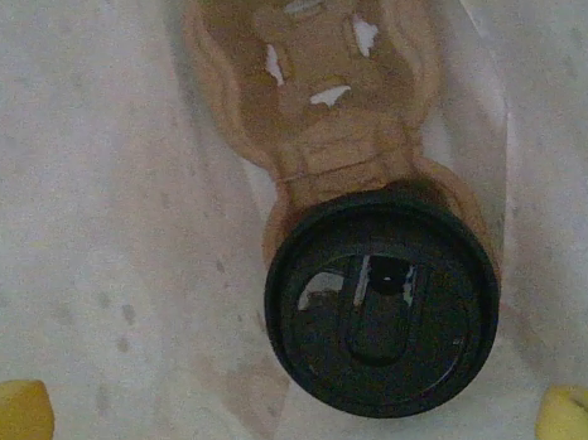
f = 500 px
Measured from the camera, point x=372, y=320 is 17.4 cm away.
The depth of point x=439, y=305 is 16.9 cm.
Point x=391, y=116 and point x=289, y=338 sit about 11.7 cm from each other.
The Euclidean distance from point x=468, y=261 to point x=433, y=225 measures 1.8 cm.
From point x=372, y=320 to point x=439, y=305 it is 2.3 cm.
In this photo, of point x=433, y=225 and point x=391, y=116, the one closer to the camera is point x=433, y=225.
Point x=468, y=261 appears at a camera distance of 17.2 cm.
